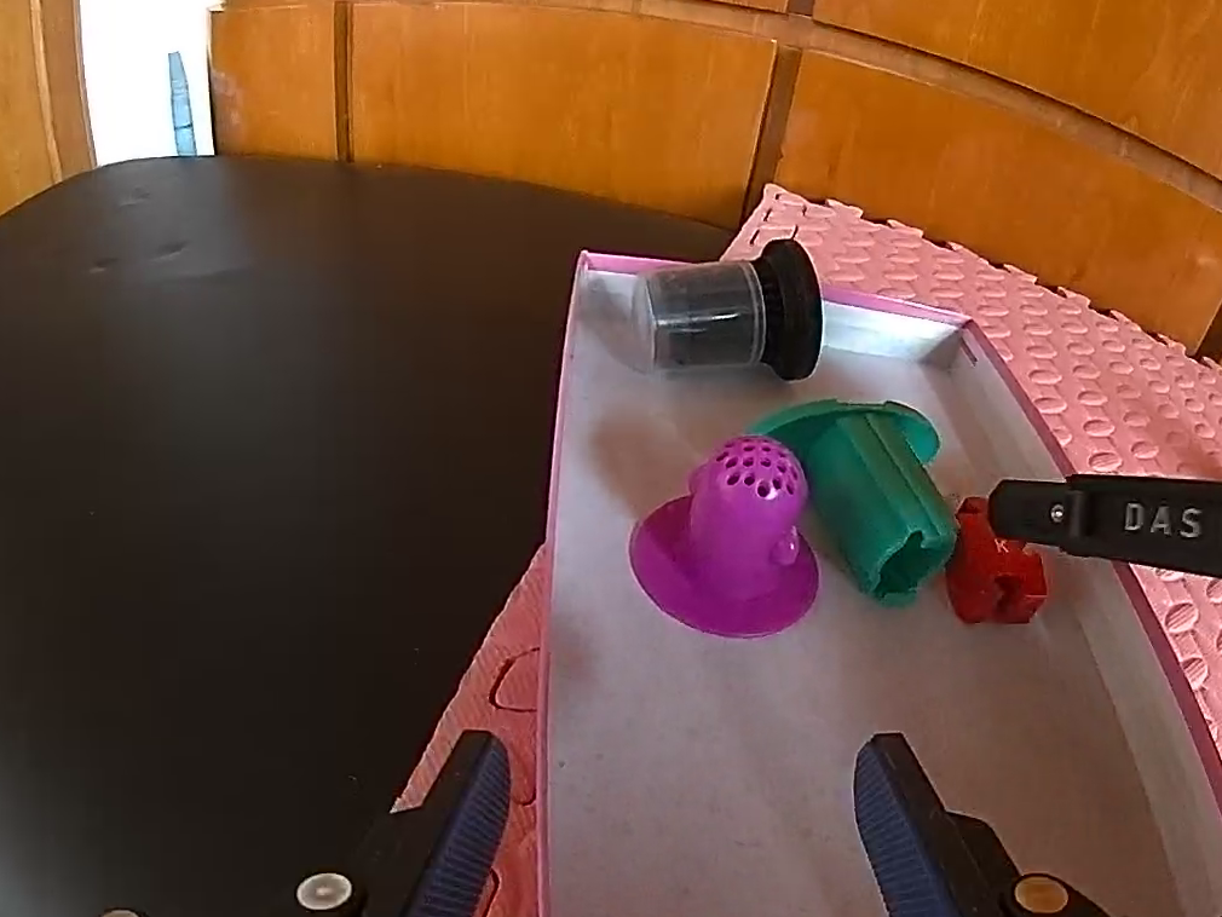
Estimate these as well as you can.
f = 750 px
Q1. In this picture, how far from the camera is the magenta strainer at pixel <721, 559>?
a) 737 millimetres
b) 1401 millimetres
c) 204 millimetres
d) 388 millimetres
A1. c

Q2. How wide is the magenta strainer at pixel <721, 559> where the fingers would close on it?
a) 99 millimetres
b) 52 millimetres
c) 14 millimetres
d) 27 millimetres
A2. b

